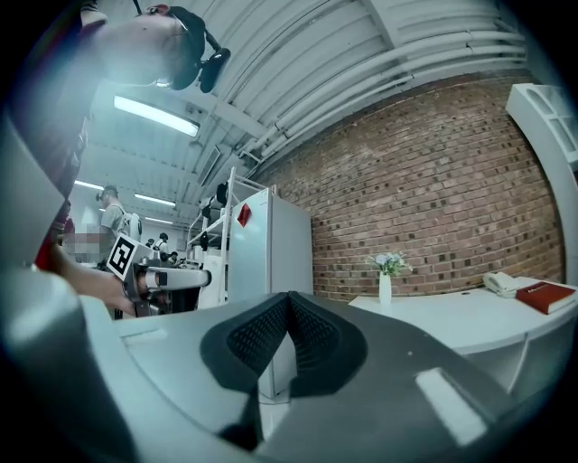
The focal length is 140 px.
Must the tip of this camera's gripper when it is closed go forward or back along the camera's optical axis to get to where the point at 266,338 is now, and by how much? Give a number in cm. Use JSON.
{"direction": "back", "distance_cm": 2.8}

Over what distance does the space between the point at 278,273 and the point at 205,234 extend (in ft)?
4.371

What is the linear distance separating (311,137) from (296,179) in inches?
23.21

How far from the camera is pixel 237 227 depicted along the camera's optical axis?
107.2cm

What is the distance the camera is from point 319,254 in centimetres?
123.6

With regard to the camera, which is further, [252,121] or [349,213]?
[252,121]

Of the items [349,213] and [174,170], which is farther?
[174,170]

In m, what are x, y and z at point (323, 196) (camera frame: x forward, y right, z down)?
(1.292, 0.331, -0.324)

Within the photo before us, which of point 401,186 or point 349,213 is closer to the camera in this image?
point 401,186

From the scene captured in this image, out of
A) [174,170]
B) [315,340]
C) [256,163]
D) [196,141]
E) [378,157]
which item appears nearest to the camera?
[315,340]

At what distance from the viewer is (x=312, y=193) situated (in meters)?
1.398

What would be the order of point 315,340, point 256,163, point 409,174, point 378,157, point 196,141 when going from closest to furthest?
1. point 315,340
2. point 409,174
3. point 378,157
4. point 196,141
5. point 256,163

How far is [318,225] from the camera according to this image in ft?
4.238

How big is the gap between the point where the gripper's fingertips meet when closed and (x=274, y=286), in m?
0.769

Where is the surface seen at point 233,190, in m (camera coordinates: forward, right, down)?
(1.423, -0.626, -0.439)

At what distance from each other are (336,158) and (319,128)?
549 millimetres

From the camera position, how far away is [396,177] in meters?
0.847

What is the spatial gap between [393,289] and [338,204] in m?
0.808

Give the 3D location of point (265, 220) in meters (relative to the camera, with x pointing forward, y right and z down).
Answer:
(0.850, -0.156, -0.061)

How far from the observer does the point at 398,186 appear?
2.731ft

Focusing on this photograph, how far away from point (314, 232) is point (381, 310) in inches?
33.82

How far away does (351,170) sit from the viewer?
1.117 m

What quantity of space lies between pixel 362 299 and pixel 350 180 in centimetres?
97.3

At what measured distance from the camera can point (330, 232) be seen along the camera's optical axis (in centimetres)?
119.4

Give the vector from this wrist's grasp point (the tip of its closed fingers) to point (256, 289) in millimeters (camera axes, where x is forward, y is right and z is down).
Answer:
(695, -199, 322)

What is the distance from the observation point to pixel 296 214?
3.615ft

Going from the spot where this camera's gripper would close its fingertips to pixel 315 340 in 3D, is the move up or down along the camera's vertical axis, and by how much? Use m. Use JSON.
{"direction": "down", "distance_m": 0.018}
